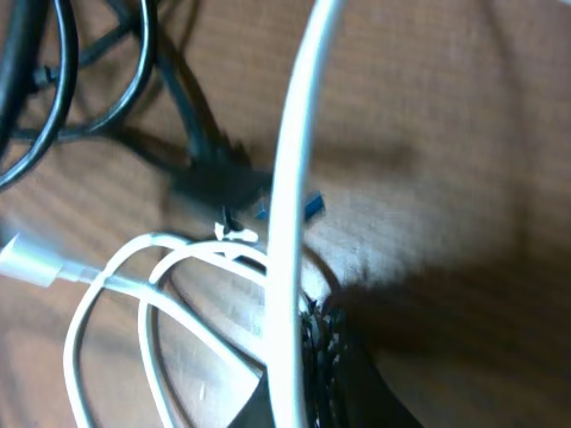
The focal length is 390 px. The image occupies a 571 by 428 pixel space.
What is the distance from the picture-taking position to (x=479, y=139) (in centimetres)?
8.6

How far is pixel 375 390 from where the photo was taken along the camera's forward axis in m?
0.062

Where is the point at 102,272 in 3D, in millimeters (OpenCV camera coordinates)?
(-62, 20, 136)

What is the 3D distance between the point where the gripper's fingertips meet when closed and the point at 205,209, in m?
0.051

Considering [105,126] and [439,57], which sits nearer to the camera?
[439,57]

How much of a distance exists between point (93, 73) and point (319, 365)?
5.05 inches

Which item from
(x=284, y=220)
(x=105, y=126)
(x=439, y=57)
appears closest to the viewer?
(x=284, y=220)

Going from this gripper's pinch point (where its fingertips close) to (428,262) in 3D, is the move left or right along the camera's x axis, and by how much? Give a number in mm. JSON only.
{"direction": "right", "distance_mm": 29}

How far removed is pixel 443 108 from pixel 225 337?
0.086 meters

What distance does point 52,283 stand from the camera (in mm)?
146

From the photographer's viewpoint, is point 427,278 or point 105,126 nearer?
point 427,278

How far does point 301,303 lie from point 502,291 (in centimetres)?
4.8

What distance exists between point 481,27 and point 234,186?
0.244 ft

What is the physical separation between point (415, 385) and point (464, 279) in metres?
0.028

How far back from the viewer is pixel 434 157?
90 mm

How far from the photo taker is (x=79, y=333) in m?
0.140

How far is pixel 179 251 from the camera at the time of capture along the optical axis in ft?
0.399

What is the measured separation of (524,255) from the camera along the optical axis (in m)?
0.082

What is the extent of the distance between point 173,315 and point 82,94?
0.086 metres

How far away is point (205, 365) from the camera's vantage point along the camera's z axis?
0.383 ft

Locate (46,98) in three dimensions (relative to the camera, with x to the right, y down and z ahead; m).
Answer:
(-0.091, -0.044, 0.151)

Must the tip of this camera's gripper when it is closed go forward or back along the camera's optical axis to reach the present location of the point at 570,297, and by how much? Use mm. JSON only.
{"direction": "back", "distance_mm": 17}

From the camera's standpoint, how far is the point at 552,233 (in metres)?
0.079

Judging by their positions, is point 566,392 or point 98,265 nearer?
point 566,392

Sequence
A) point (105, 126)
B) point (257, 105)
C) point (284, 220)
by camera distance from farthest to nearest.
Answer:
1. point (105, 126)
2. point (257, 105)
3. point (284, 220)

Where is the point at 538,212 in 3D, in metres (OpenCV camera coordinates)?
(0.055, 0.000, 0.080)

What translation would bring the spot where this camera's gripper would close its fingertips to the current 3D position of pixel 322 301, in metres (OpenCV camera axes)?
(0.005, -0.011, 0.006)
